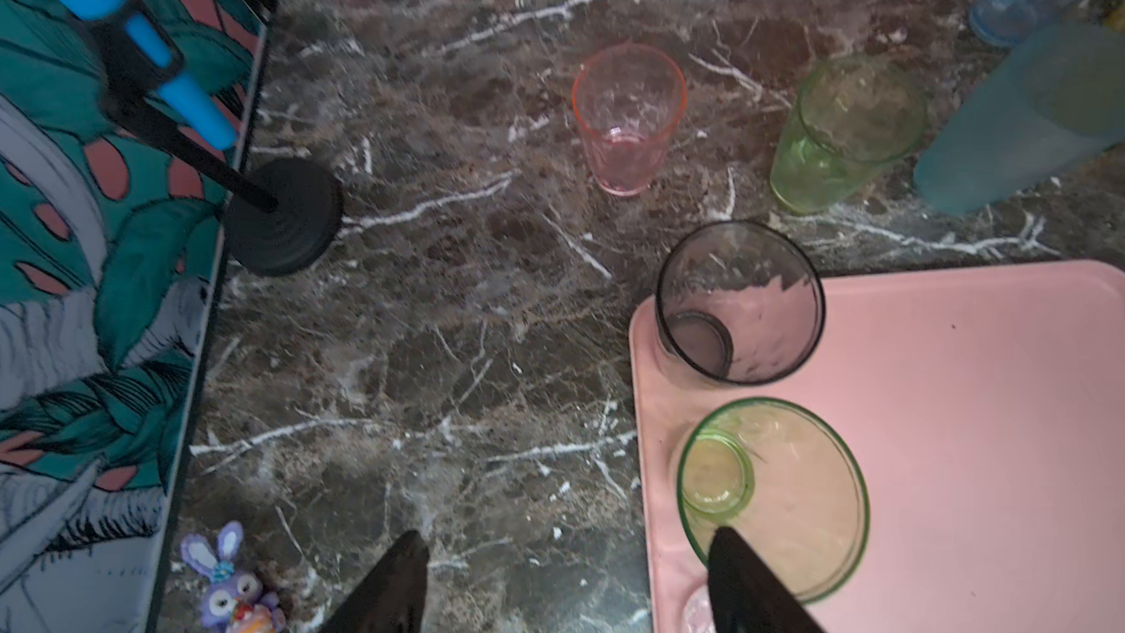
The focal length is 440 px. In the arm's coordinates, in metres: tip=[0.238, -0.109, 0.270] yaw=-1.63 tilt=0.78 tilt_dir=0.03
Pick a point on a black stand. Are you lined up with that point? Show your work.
Black stand: at (282, 219)
Spot straight below the gripper: (585, 481)
Offset right in the picture ≈ -0.278 m
Offset up in the picture ≈ 0.214 m
Picture right, in the arm's axes = (cos(yaw), sin(yaw)) = (cos(-1.63), sin(-1.63)) = (-0.059, -0.998)
Picture up, in the arm's axes = (-sin(yaw), cos(yaw)) = (0.998, -0.059)
Move = offset right × picture right + offset up × picture up = -0.278 × (-0.059, -0.998) + 0.214 × (0.998, -0.059) = (0.230, 0.265) m
Goal = tip + move = (0.238, -0.109) + (0.230, 0.265) = (0.468, 0.156) m
Distance to move = √(0.230² + 0.265²) = 0.351 m
Lined up (within 0.02 m)? 0.351 ≥ 0.02, so no
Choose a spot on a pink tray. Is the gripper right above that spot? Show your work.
Pink tray: at (996, 388)
Spot straight below the gripper: (585, 481)
Offset right in the picture ≈ 0.308 m
Offset up in the picture ≈ 0.061 m
Picture right, in the arm's axes = (cos(yaw), sin(yaw)) = (cos(-1.63), sin(-1.63)) = (-0.059, -0.998)
Picture up, in the arm's axes = (-sin(yaw), cos(yaw)) = (0.998, -0.059)
Move = offset right × picture right + offset up × picture up = 0.308 × (-0.059, -0.998) + 0.061 × (0.998, -0.059) = (0.043, -0.311) m
Goal = tip + move = (0.238, -0.109) + (0.043, -0.311) = (0.281, -0.420) m
Distance to move = √(0.043² + (-0.311)²) = 0.314 m
Lined up (within 0.02 m)? 0.314 ≥ 0.02, so no
